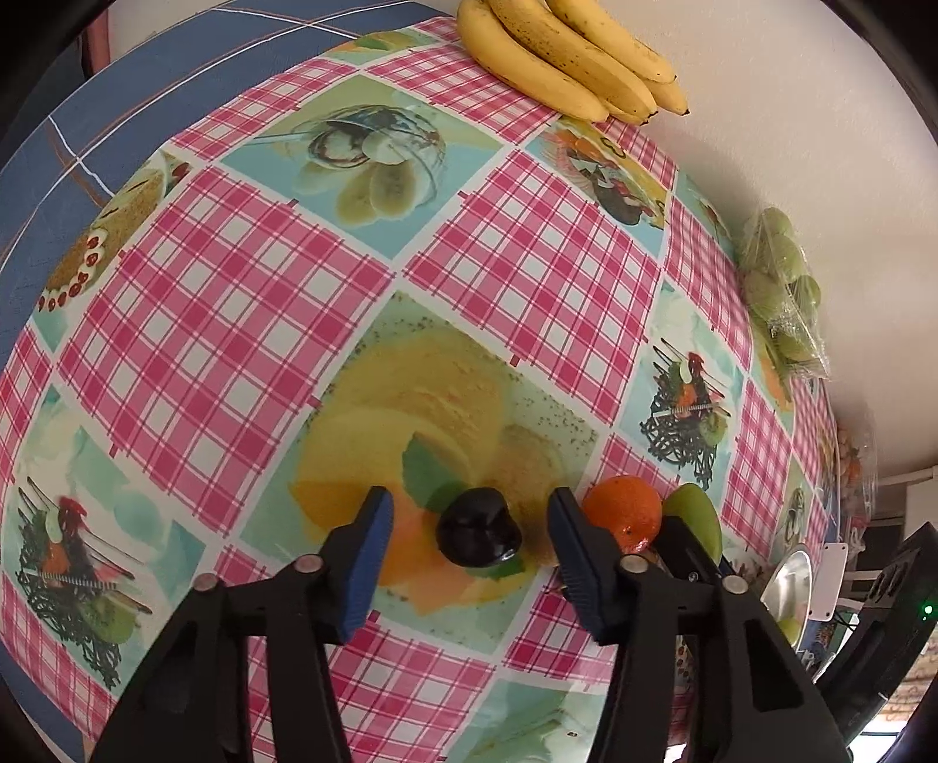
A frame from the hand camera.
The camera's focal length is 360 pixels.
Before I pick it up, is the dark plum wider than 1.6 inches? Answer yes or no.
no
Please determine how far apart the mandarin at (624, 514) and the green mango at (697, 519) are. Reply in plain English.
Close to 2.2 inches.
